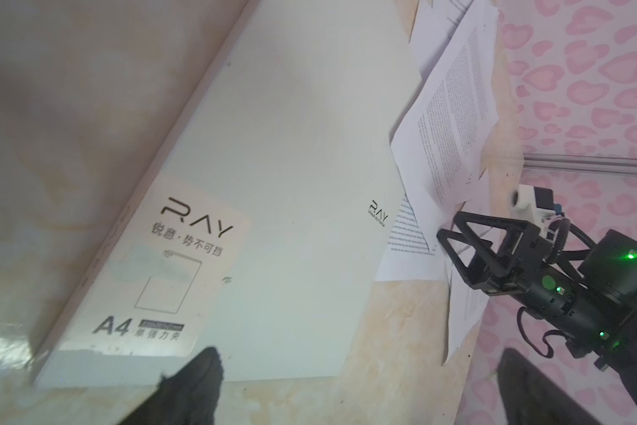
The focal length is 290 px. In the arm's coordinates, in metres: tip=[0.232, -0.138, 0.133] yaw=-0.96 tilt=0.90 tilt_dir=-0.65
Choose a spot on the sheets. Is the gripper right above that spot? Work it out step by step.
Sheets: at (453, 109)
Spot straight below the gripper: (200, 266)
Gap right in the picture ≈ 0.362 m
Gap up in the picture ≈ 0.100 m
Picture right, in the arm's axes = (cos(yaw), sin(yaw)) = (cos(-0.96), sin(-0.96)) = (0.574, -0.819)
Picture up, in the arm's axes = (-sin(yaw), cos(yaw)) = (0.819, 0.574)
Move = gap right × picture right + gap up × picture up = 0.362 × (0.574, -0.819) + 0.100 × (0.819, 0.574) = (0.290, -0.239) m
Goal = tip + move = (0.232, -0.138) + (0.290, -0.239) = (0.522, -0.377) m
Distance to move = √(0.290² + (-0.239)²) = 0.376 m
Lined up (within 0.02 m)? 0.376 ≥ 0.02, so no
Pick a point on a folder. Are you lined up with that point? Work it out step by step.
Folder: at (289, 144)
Spot straight below the gripper: (200, 266)
Gap right in the picture ≈ 0.072 m
Gap up in the picture ≈ 0.062 m
Picture right, in the arm's axes = (cos(yaw), sin(yaw)) = (cos(-0.96), sin(-0.96)) = (0.574, -0.819)
Picture up, in the arm's axes = (-sin(yaw), cos(yaw)) = (0.819, 0.574)
Move = gap right × picture right + gap up × picture up = 0.072 × (0.574, -0.819) + 0.062 × (0.819, 0.574) = (0.092, -0.023) m
Goal = tip + move = (0.232, -0.138) + (0.092, -0.023) = (0.324, -0.161) m
Distance to move = √(0.092² + (-0.023)²) = 0.095 m
Lined up (within 0.02 m)? 0.095 ≥ 0.02, so no
